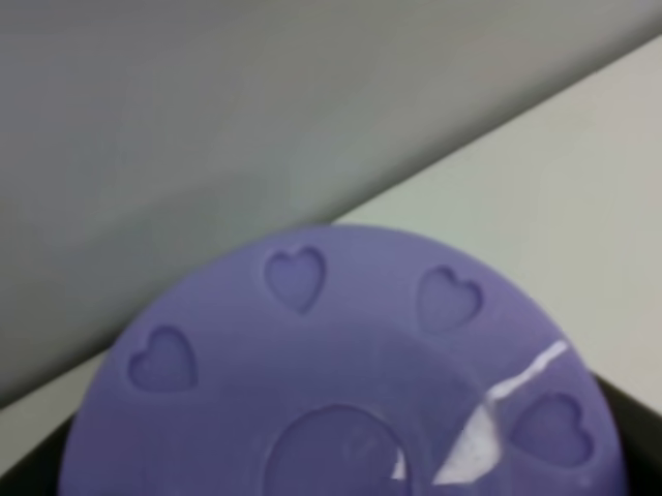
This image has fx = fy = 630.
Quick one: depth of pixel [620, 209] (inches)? Around 6 inches.
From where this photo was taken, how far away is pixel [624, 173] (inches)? Around 6 inches.
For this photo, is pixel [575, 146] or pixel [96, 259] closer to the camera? Pixel [96, 259].
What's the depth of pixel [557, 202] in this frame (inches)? Around 6 inches.
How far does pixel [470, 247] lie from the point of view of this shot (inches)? Around 6 inches.
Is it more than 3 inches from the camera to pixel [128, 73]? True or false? True.
